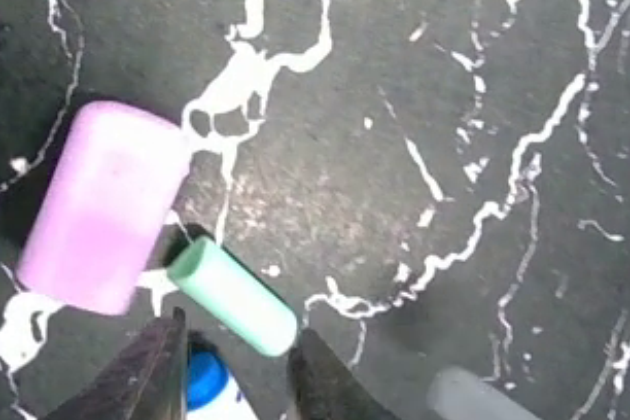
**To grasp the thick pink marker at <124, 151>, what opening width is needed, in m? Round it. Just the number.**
0.02

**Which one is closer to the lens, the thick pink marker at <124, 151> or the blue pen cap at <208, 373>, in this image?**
thick pink marker

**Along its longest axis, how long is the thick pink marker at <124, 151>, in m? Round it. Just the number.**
0.04

